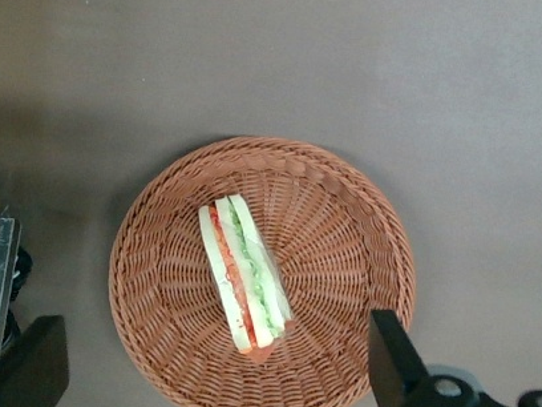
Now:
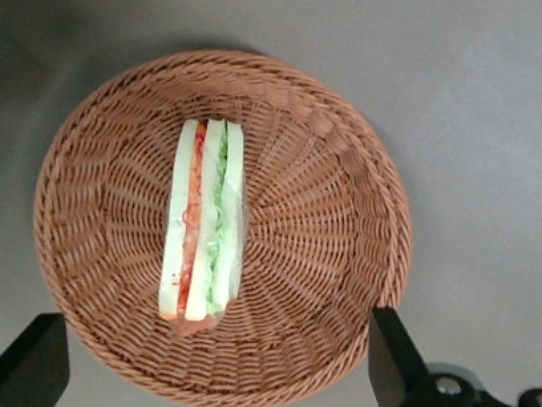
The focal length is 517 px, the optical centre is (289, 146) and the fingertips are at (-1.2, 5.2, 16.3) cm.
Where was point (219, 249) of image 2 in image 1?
[262, 288]
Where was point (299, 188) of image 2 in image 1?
[303, 220]
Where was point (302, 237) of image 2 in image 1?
[322, 257]
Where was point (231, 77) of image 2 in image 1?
[217, 163]
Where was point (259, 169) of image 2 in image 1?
[268, 220]
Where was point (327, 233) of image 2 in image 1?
[339, 245]
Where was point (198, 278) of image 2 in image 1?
[256, 315]
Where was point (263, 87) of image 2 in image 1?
[243, 159]
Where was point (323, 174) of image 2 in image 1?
[316, 203]
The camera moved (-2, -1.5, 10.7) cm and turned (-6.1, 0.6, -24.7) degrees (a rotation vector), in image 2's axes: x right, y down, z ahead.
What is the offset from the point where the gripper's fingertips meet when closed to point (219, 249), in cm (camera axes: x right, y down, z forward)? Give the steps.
In image 1: (262, 288)
Lens distortion: small
Corrected for the turn = (262, 288) rotated by (6.1, -0.6, 24.7) degrees = (213, 207)
Disparity in y = 207 - 249 = -42 px
Pixels from centre = 207 - 146 = 61 px
Depth = (focal length * move down - pixels from centre * move ahead) / disparity = (517 * (-1.5) - 61 * 10.7) / (-42) = (-775.5 - 652.7) / (-42) = -1428.2 / (-42) = 34.0 cm
Right of the camera = (x - centre x) * depth / focal length = (219 - 289) * 34.0 / 517 = -4.6 cm
Down from the camera = (y - centre y) * depth / focal length = (249 - 146) * 34.0 / 517 = 6.8 cm
From the fingertips = (right, down, depth) - fingertips = (-4.6, 6.8, 34.0) - (-1.2, 5.2, 16.3) = (-3.4, 1.6, 17.7) cm
Between the fingers? no
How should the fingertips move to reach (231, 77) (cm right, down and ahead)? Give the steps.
In image 1: (217, 163)
Lens distortion: small
Corrected for the turn = (217, 163) rotated by (6.1, -0.6, 24.7) degrees = (222, 76)
Disparity in x = 222 - 231 = -9 px, too small to triangulate
Estimated depth: about 37.5 cm
Right of the camera = (x - centre x) * depth / focal length = (231 - 289) * 37.5 / 517 = -4.2 cm
Down from the camera = (y - centre y) * depth / focal length = (77 - 146) * 37.5 / 517 = -5.0 cm
From the fingertips = (right, down, depth) - fingertips = (-4.2, -5.0, 37.5) - (-1.2, 5.2, 16.3) = (-3.0, -10.2, 21.2) cm
Between the fingers? no
